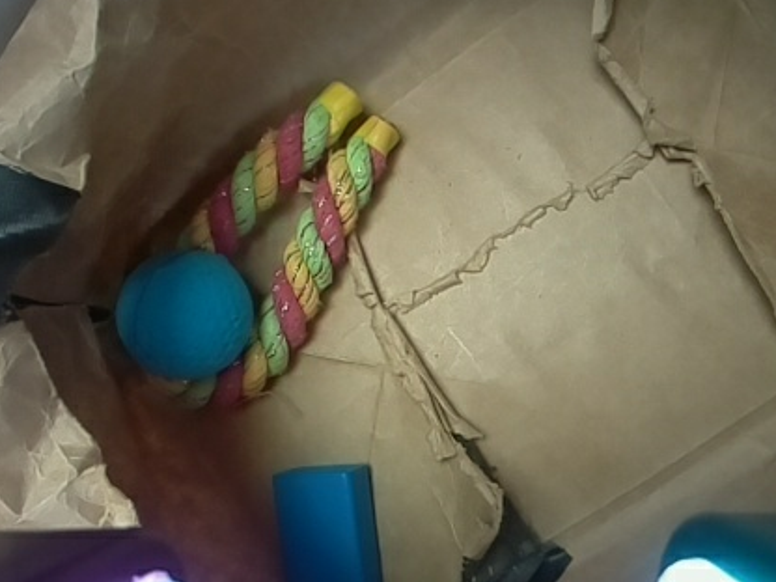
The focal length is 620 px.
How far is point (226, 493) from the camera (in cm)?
23.1
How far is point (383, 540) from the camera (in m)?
0.221
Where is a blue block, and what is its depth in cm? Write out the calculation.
Location: (321, 502)
Endpoints: (285, 570), (379, 559)
Size in the image = √((379 - 285)² + (570 - 559)²) = 95 px
True size ≈ 3.4 cm
Depth = focal length × true size / size in the image = 620 × 3.4 / 95 = 22.2 cm
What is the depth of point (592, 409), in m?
0.209
